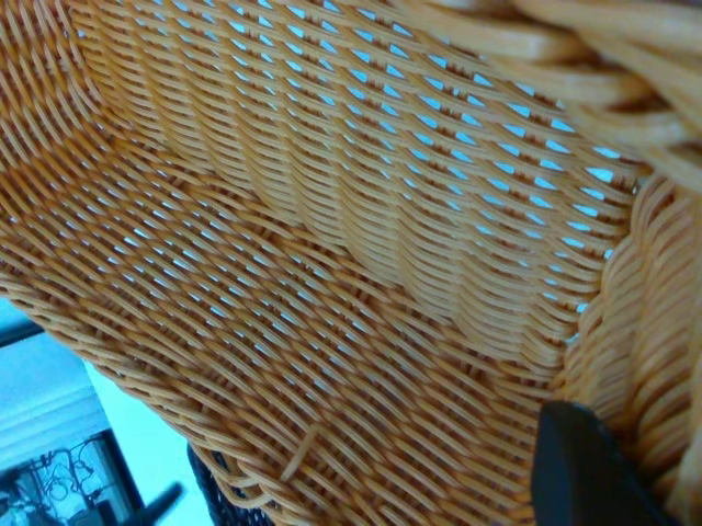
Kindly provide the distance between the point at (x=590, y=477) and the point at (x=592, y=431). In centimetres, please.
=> 1.5
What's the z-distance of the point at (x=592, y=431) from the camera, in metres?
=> 0.110
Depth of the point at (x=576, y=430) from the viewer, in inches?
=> 4.3
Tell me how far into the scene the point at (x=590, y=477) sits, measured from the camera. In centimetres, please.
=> 9.7
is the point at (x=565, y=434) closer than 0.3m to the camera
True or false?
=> True
